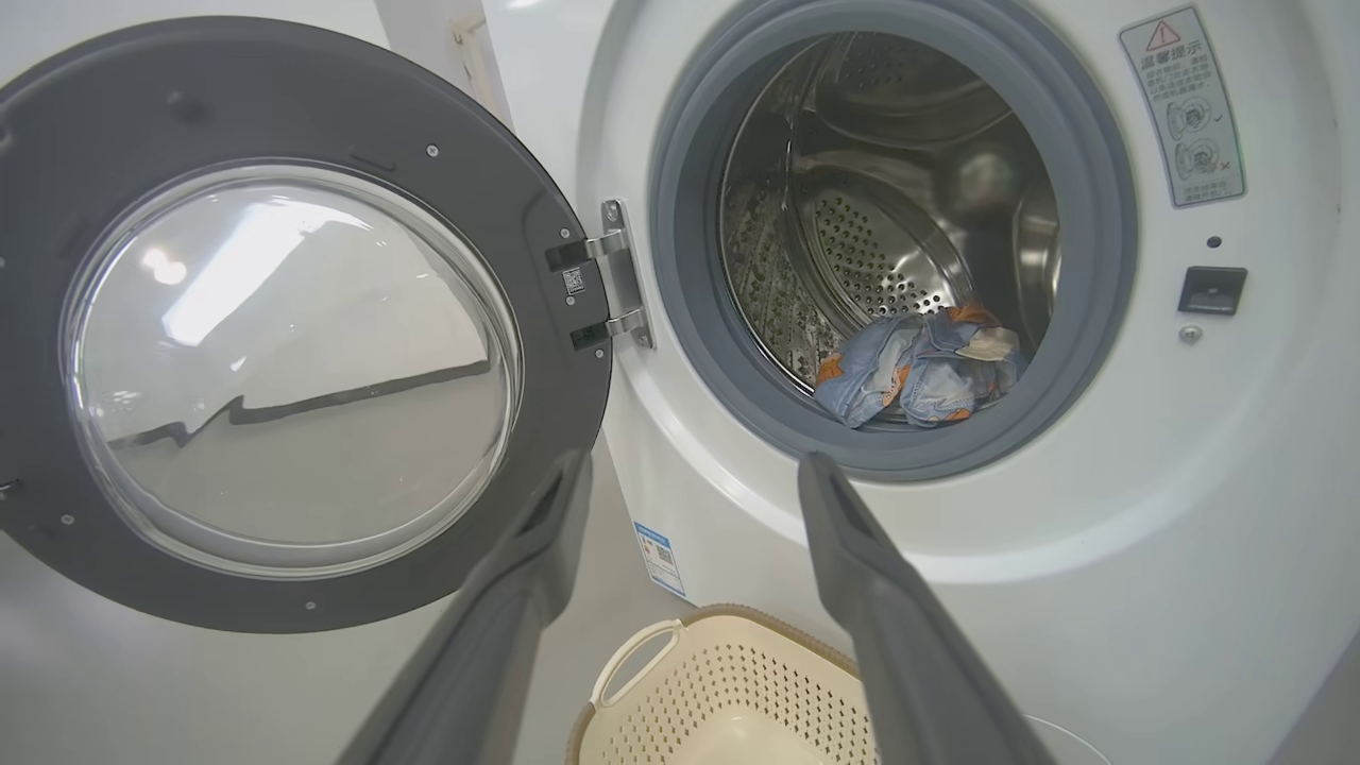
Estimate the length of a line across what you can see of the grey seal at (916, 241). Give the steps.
Actual size ≈ 32.7 cm
Edges: (649, 241), (1137, 241)
Size in the image = 1137 - 649 = 488 px
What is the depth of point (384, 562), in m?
0.449
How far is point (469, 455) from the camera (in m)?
0.453
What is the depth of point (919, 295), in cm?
66.7
